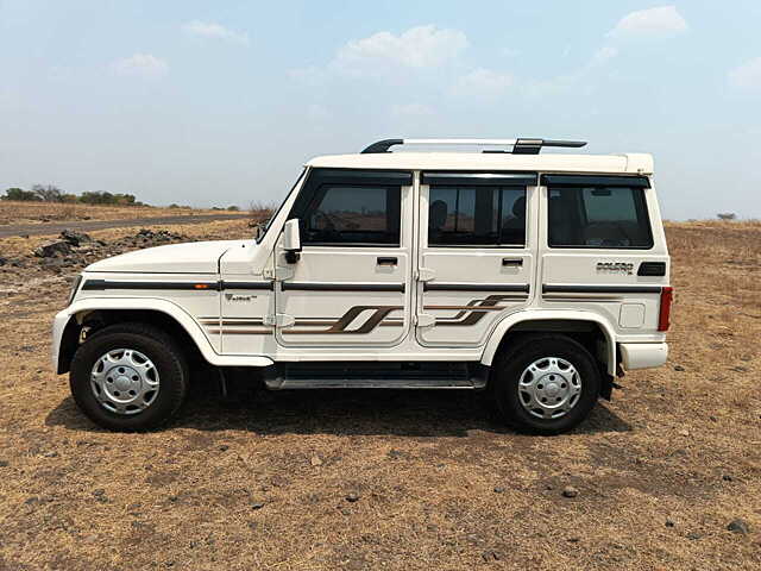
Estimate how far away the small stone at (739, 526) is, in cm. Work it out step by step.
Endpoints: (726, 526), (749, 529)
Real span ≈ 14.2 cm
Span in pixels = sqrt((749 - 726)^2 + (529 - 526)^2) = 23 px
Focal length ≈ 540 px
Depth = focal length * real span / span in pixels = 540 * 14.2 / 23 = 333.4 cm
